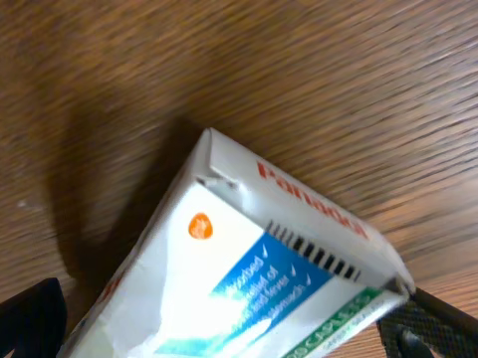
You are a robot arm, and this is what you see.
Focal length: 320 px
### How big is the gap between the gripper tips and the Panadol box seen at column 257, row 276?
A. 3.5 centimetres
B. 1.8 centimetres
A. 3.5 centimetres

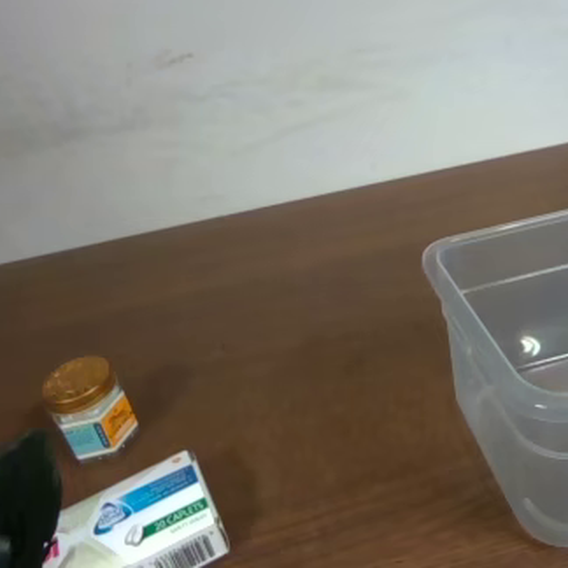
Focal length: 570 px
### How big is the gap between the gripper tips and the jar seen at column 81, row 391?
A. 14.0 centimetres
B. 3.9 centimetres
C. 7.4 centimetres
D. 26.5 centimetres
D. 26.5 centimetres

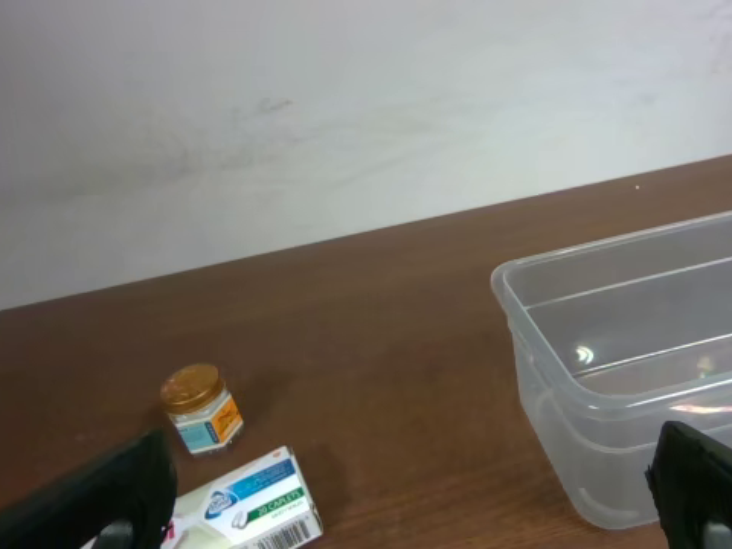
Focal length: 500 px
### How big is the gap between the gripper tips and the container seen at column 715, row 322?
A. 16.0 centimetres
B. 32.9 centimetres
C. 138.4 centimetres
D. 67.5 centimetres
B. 32.9 centimetres

